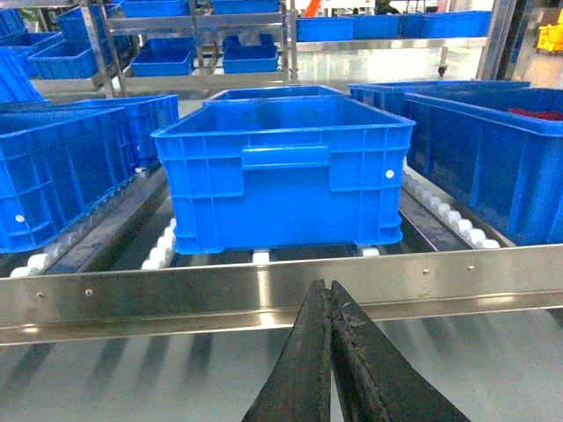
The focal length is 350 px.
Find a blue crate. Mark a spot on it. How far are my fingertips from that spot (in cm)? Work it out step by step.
Where the fingertips would meet: at (319, 298), depth ≈ 10.1 cm
Blue crate: at (303, 170), depth ≈ 43.6 cm
Forward = object depth - fingertip depth = 43.6 - 10.1 = 33.5 cm
Right of the fingertips ≈ 1.1 cm
Down from the fingertips ≈ -8.3 cm
Straight-line distance = sqrt(forward^2 + right^2 + down^2) = sqrt(33.5^2 + 1.1^2 + (-8.3)^2) = 34.5 cm
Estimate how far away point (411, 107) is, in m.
0.813
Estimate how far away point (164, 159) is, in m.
0.421
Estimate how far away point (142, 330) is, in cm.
43.3
